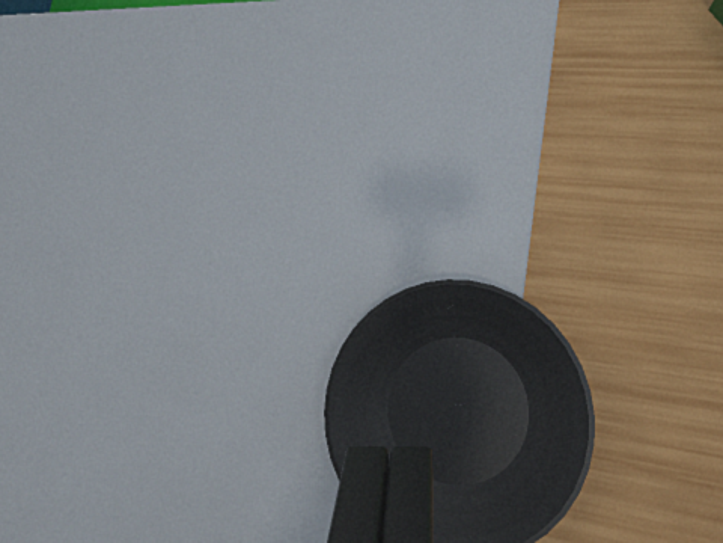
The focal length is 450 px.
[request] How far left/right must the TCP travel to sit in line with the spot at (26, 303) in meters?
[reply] 0.315m to the left.
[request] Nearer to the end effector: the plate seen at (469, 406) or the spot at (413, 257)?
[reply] The plate seen at (469, 406).
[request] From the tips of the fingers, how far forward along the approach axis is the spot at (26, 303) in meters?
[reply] 0.232m.
